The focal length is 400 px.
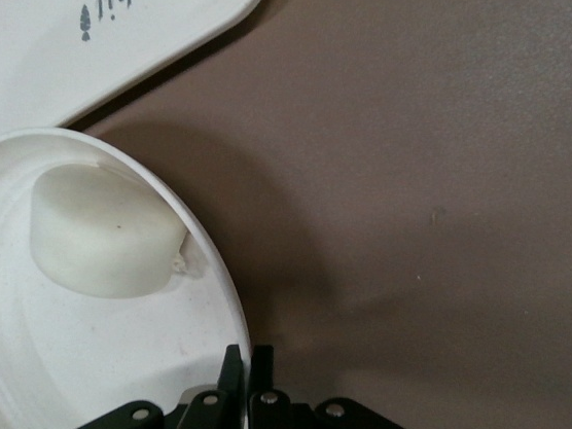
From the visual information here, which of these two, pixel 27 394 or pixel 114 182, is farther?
pixel 27 394

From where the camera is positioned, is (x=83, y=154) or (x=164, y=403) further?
(x=164, y=403)

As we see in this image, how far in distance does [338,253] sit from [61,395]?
6.65 inches

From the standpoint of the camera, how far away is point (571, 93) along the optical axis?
133 mm

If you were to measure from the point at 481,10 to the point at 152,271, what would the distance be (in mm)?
154

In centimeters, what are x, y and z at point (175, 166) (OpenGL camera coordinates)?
(-5.3, 2.3, -19.1)

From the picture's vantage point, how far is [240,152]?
178 millimetres

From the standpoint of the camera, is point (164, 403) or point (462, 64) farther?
point (164, 403)

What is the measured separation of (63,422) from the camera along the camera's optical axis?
20.5 cm

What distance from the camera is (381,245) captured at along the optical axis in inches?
6.32

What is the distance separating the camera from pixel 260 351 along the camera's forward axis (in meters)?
0.152

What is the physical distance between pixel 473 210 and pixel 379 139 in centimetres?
4.4

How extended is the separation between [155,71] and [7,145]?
7.1cm

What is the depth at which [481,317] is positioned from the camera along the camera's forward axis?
0.150 meters

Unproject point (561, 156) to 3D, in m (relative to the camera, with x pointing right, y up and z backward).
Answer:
(0.093, 0.019, -0.136)

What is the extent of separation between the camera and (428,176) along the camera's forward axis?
0.151 m

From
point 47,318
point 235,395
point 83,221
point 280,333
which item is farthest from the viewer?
point 47,318

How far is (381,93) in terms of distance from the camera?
154 mm

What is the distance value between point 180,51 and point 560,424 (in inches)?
8.19

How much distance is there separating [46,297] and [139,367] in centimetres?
6.4

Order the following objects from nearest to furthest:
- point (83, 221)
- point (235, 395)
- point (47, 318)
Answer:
point (235, 395) → point (83, 221) → point (47, 318)

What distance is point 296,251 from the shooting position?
0.173 metres

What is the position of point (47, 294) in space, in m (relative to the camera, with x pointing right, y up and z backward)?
(-0.123, -0.042, -0.201)
